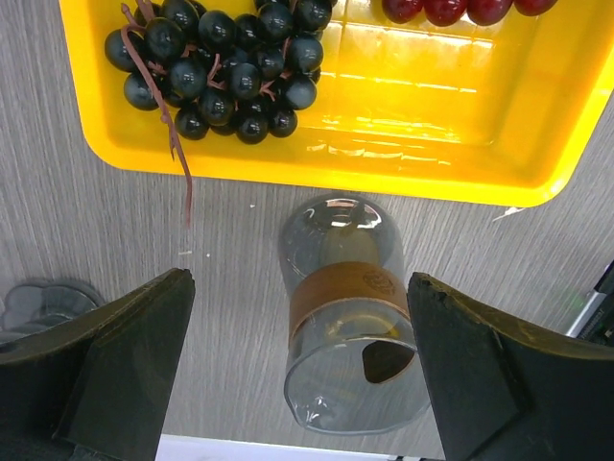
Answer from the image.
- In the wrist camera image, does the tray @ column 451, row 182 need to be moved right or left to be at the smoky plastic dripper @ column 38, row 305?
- left
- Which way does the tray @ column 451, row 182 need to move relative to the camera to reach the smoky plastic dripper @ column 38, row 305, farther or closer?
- farther
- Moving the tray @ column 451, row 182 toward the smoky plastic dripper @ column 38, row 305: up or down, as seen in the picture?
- down
